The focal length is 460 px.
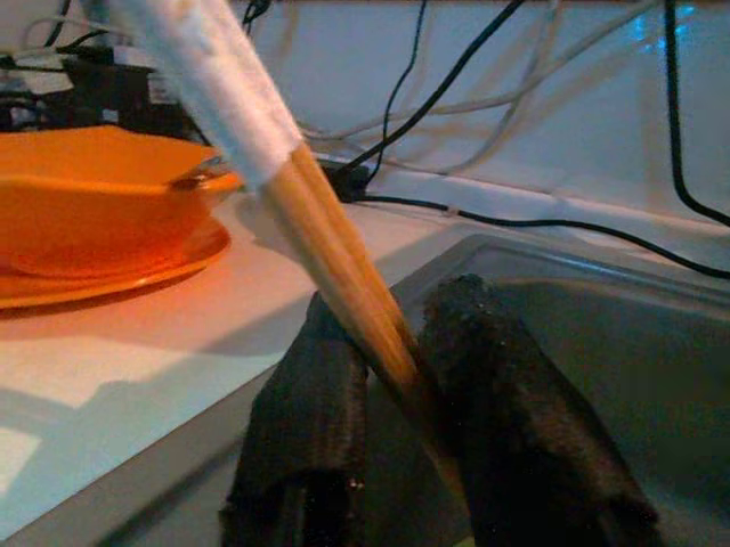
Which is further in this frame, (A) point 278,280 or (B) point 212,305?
(A) point 278,280

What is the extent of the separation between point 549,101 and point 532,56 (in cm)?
4.2

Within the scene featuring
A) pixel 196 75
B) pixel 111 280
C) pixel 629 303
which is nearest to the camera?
pixel 196 75

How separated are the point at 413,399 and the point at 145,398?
0.424ft

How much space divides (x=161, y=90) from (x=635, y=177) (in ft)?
1.755

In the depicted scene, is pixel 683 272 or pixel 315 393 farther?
pixel 683 272

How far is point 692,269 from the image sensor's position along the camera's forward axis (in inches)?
14.40

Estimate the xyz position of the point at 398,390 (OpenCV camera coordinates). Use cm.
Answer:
(0.6, 2.0, 7.6)

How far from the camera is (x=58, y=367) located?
7.05 inches

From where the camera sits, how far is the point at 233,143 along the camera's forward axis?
2.48 inches

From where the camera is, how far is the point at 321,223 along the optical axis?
0.067 metres

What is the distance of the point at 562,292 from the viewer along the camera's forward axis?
1.094ft

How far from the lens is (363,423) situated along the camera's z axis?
61 mm

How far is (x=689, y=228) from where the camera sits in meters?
0.372

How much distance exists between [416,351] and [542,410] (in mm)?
25

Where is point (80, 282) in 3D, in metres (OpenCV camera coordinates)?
(-0.143, 0.007, 0.229)

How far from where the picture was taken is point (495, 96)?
42.0 cm

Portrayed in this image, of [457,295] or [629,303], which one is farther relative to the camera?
[629,303]

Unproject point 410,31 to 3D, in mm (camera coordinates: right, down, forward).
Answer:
(44, -230, 440)

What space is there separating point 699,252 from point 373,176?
30.2 centimetres

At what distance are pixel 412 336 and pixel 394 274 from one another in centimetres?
23.0

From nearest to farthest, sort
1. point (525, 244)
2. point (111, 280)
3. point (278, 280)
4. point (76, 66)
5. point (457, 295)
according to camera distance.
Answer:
1. point (457, 295)
2. point (111, 280)
3. point (278, 280)
4. point (525, 244)
5. point (76, 66)

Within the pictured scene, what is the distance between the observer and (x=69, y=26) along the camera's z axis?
62.1cm
